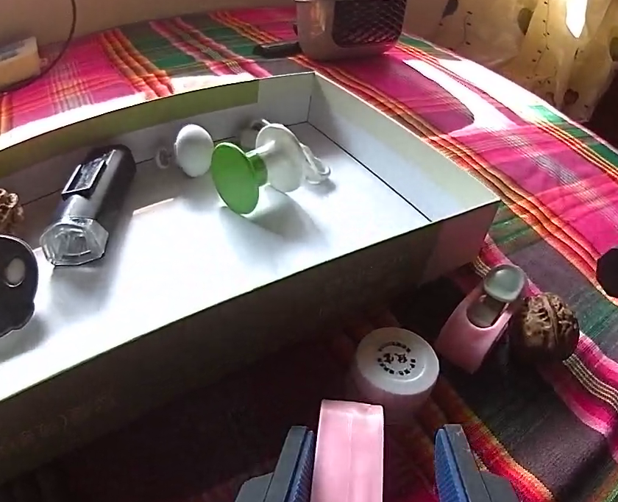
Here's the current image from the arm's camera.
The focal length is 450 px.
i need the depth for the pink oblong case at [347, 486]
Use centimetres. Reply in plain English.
The pink oblong case at [347, 486] appears at a camera distance of 9.8 centimetres.
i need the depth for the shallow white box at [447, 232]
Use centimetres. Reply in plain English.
The shallow white box at [447, 232] appears at a camera distance of 16.6 centimetres.
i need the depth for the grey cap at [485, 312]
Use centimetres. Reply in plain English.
The grey cap at [485, 312] appears at a camera distance of 15.4 centimetres.
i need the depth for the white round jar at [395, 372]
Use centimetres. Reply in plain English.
The white round jar at [395, 372] appears at a camera distance of 13.0 centimetres.
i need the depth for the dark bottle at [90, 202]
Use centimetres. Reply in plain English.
The dark bottle at [90, 202] appears at a camera distance of 17.5 centimetres.
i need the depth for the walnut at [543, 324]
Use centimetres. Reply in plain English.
The walnut at [543, 324] appears at a camera distance of 14.8 centimetres.
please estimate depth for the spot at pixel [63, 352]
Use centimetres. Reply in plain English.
In this image, the depth of the spot at pixel [63, 352] is roughly 14.4 centimetres.
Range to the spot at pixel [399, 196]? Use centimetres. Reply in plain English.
The spot at pixel [399, 196] sits 23.0 centimetres from the camera.
